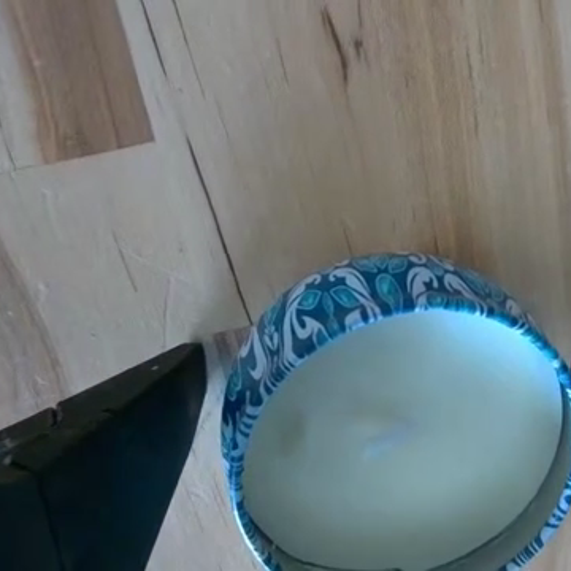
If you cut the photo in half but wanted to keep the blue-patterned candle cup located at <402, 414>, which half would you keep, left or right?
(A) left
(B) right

B

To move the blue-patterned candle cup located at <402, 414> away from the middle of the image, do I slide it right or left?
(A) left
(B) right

B

